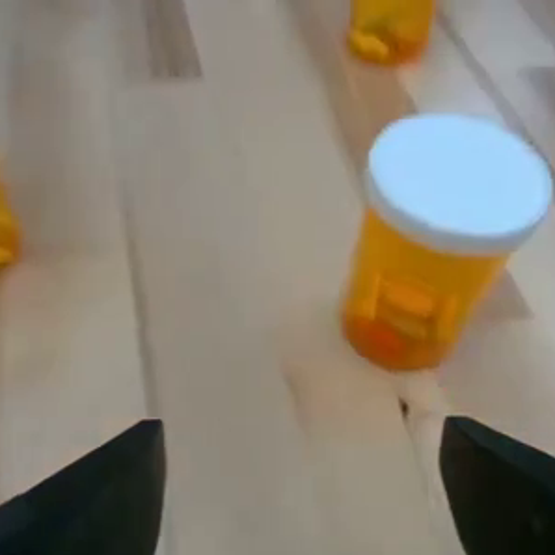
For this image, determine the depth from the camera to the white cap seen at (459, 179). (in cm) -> 14.9
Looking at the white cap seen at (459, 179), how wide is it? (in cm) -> 4.5
